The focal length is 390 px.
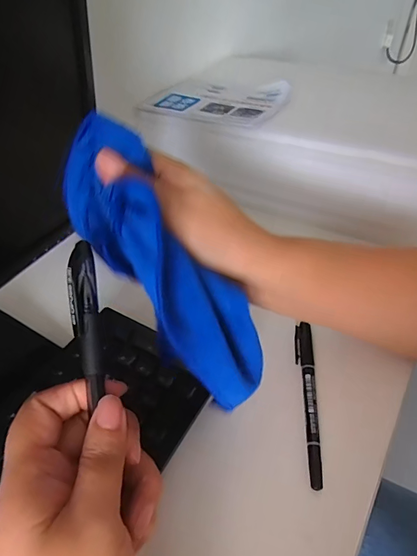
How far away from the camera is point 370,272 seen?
27.8 cm

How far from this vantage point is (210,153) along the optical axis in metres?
0.47

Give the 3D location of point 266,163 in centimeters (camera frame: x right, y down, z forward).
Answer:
(6.5, -12.8, 44.1)

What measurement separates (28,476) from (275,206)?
389 mm

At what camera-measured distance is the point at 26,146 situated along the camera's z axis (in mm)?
381

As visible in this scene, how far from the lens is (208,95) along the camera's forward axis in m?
0.52

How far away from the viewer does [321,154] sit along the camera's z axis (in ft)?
1.33

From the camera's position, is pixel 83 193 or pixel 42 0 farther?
pixel 42 0

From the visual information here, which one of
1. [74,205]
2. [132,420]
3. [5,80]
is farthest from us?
[5,80]

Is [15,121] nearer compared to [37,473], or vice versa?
[37,473]

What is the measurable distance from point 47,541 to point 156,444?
132mm

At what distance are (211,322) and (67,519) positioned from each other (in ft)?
0.36

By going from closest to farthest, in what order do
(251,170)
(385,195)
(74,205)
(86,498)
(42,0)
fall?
1. (86,498)
2. (74,205)
3. (42,0)
4. (385,195)
5. (251,170)

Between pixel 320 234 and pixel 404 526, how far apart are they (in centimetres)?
31.9

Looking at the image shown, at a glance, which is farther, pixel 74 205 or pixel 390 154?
pixel 390 154

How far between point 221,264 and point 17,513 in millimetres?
156

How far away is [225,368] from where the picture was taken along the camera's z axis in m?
0.22

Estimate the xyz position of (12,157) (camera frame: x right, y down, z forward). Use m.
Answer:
(-0.193, -0.119, 0.388)

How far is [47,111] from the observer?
35.5 centimetres

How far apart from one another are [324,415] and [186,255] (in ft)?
0.58

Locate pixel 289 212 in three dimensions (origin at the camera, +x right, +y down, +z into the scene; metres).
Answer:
(0.098, -0.079, 0.477)

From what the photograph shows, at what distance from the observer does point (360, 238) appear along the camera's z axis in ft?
1.48

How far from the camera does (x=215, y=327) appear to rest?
0.715 feet
